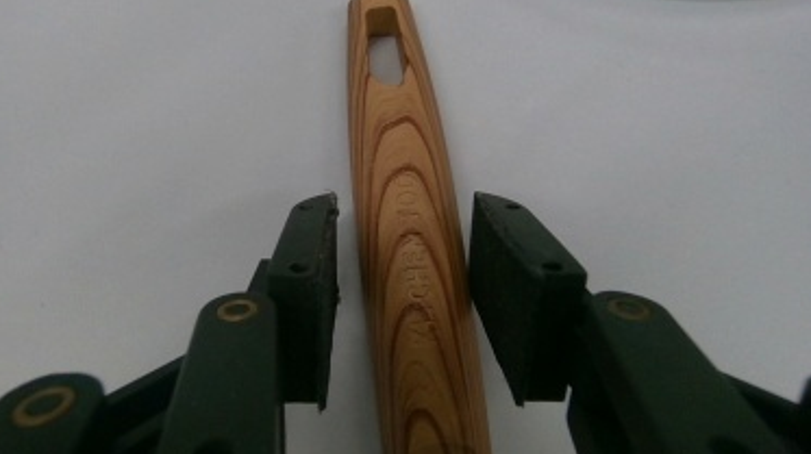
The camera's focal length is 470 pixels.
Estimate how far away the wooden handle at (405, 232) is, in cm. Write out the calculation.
Real size ≈ 2.2 cm
Edges: (359, 238), (458, 226)
Size in the image = sqrt((458 - 359)^2 + (238 - 226)^2) = 100 px
Depth = focal length * real size / size in the image = 470 * 2.2 / 100 = 10.3 cm
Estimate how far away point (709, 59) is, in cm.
12.5
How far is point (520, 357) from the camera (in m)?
0.075
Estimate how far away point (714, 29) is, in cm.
12.6
